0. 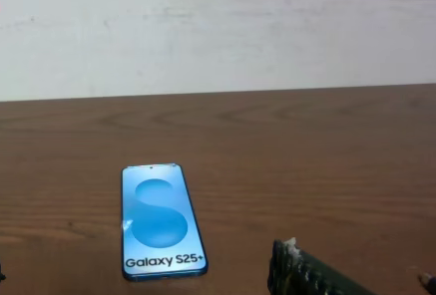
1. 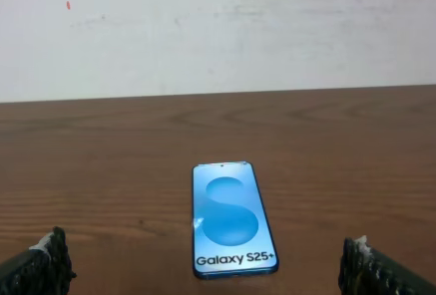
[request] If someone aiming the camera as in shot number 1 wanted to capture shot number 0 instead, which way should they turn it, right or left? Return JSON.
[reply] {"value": "right"}
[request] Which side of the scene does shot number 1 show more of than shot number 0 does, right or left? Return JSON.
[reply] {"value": "left"}
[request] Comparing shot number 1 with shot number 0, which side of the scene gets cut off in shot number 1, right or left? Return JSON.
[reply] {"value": "right"}
